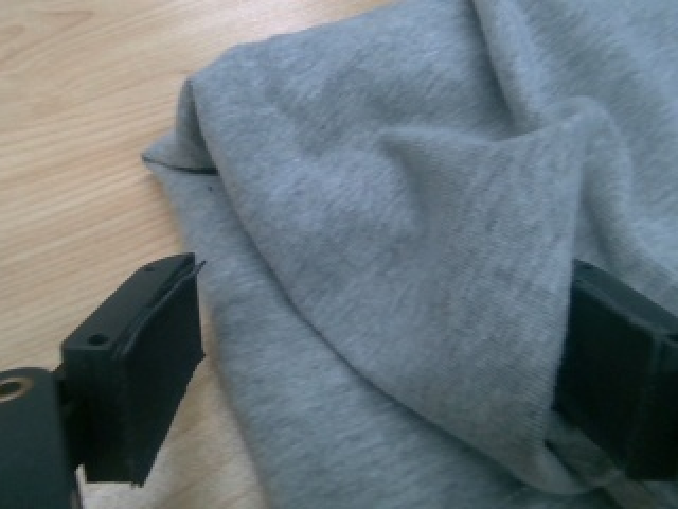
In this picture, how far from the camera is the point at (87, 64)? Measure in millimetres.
It's about 158 millimetres away.
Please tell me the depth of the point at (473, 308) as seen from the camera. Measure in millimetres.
Its depth is about 79 millimetres.
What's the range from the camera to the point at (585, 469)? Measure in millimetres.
Its depth is about 84 millimetres.
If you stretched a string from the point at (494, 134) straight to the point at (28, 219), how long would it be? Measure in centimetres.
About 12.5 centimetres apart.
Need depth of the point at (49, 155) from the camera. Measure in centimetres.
Close to 13.6 centimetres.
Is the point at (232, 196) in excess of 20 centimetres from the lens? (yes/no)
No.
